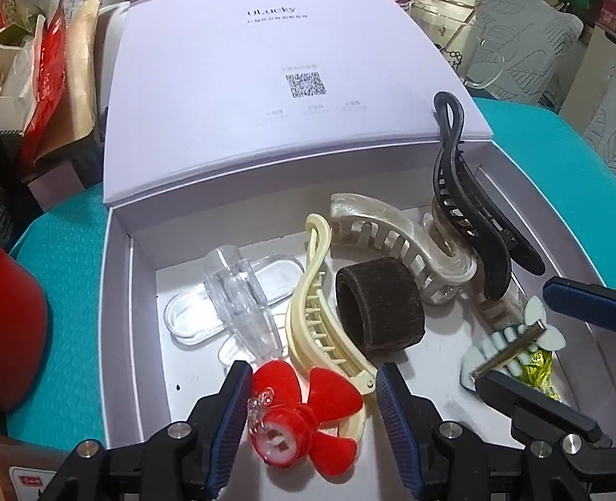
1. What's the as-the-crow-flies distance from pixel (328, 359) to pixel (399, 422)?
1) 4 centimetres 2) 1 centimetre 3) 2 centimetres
1
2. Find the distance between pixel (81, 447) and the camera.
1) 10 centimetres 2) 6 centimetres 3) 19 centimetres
2
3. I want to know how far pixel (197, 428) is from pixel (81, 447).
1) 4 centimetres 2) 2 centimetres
1
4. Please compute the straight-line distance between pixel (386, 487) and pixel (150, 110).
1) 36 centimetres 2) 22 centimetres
2
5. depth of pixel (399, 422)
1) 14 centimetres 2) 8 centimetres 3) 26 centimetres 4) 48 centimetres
2
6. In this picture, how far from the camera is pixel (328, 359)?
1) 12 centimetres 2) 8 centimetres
1
